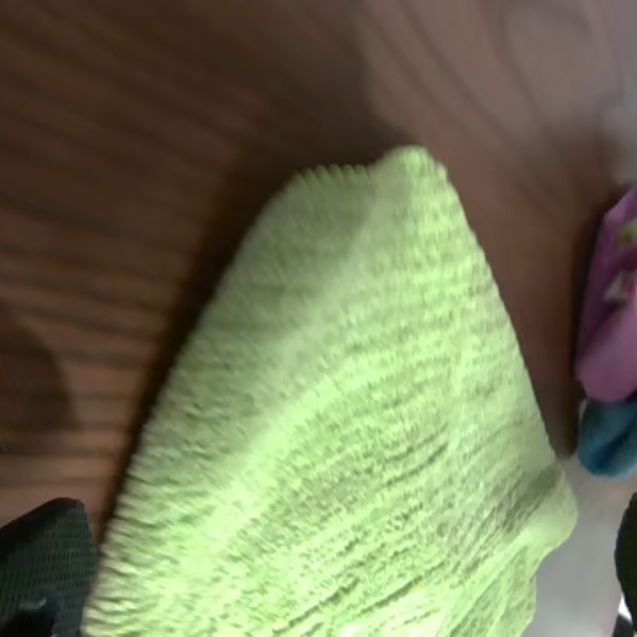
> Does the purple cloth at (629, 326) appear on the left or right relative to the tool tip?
right
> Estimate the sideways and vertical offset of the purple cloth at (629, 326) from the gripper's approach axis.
right by 14.8 cm, down by 6.2 cm
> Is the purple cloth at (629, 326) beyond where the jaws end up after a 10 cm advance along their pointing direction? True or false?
true
